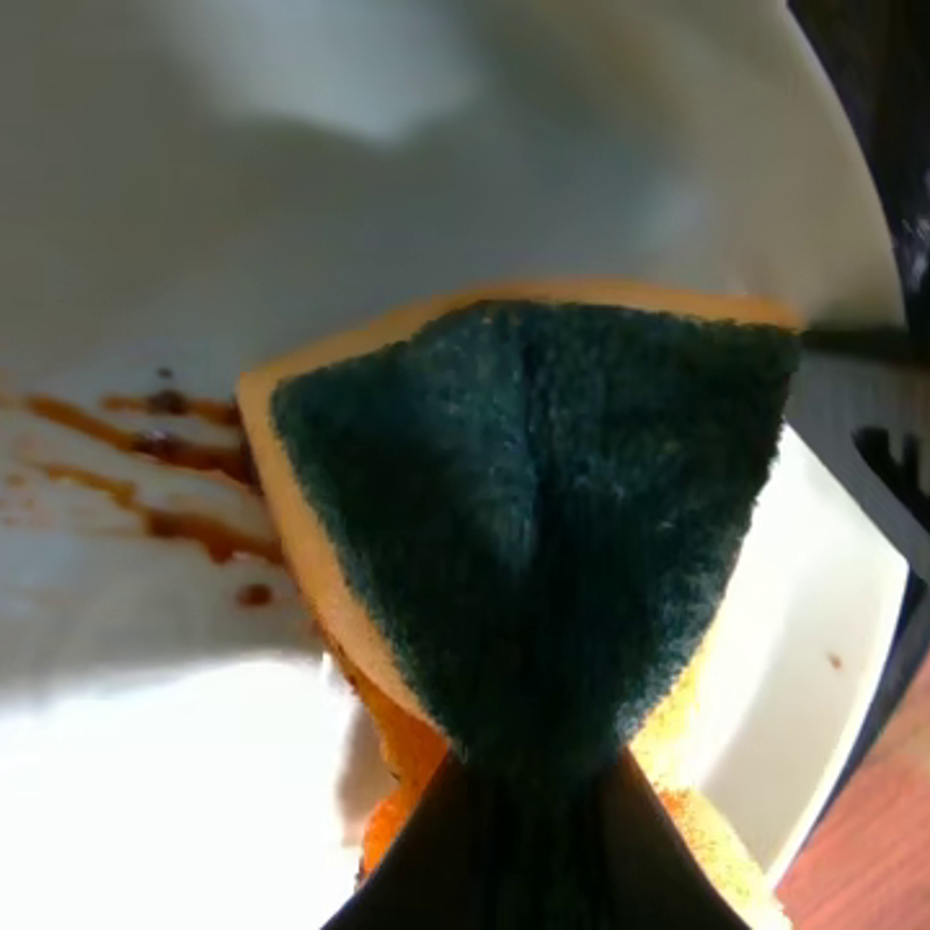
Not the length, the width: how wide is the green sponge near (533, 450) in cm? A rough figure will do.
4 centimeters
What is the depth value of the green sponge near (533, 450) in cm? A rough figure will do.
7 centimeters
